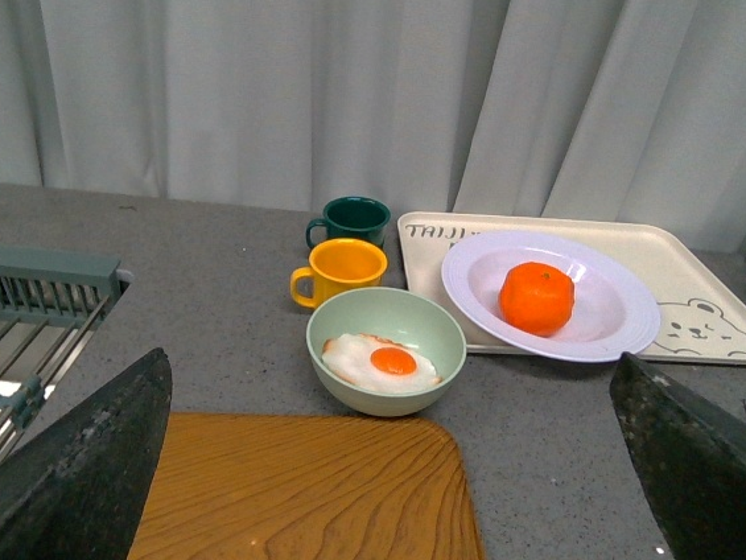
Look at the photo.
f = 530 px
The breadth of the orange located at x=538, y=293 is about 70 mm.
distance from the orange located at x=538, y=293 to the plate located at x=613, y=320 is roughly 112 mm
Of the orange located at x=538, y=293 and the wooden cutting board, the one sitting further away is the orange.
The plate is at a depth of 556 mm.
